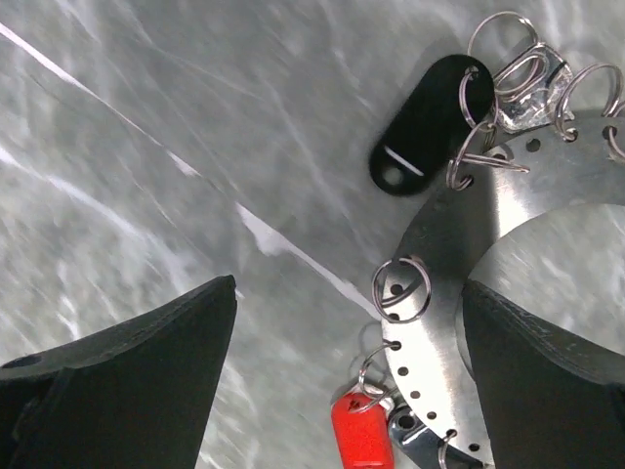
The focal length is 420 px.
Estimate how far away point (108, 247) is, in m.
0.159
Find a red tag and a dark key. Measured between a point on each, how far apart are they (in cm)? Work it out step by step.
Red tag: at (361, 434), depth ~ 17.0 cm
Dark key: at (428, 131), depth ~ 13.4 cm
Gap in the image plane ~ 11.6 cm
Depth gap = 17.0 - 13.4 = 3.6 cm
Total distance = sqrt(gap in the image plane**2 + depth gap**2) = sqrt(11.6**2 + 3.6**2) = 12.1 cm
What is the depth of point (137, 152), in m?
0.146
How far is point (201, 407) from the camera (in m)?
0.120
